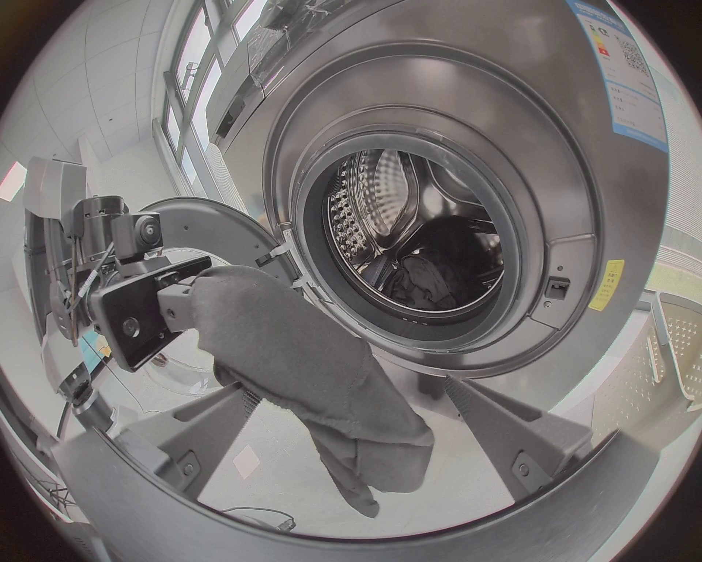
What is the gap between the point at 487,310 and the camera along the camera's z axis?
0.211 meters

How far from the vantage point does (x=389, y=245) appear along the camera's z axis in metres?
0.565

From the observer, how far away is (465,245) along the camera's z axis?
42.9cm

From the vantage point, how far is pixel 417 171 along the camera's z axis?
1.263 feet

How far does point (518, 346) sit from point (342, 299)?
0.293 metres

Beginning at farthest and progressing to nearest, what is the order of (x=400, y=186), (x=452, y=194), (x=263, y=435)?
(x=263, y=435) → (x=400, y=186) → (x=452, y=194)

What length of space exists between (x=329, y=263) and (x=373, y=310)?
12.9 cm

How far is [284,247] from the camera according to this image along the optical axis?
33.6 cm

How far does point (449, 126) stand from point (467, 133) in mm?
15

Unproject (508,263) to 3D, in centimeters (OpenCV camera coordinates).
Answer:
(14.3, -1.6, 14.3)

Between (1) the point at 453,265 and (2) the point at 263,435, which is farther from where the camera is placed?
(2) the point at 263,435

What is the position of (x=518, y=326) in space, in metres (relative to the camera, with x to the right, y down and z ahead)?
(0.189, 0.051, 0.168)

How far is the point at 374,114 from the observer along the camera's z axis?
135 millimetres

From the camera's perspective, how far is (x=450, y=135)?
0.115 meters

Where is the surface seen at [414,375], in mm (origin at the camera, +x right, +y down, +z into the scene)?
(130, 197, 360)

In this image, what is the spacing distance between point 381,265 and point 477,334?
0.346 m

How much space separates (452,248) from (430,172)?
19.0cm

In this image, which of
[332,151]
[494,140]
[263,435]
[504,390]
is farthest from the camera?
[263,435]

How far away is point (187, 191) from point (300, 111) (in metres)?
3.803

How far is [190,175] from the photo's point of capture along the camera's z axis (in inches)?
87.10

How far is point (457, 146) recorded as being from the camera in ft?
0.379

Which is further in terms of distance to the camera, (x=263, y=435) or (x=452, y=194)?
(x=263, y=435)

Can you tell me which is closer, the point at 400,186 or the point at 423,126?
the point at 423,126
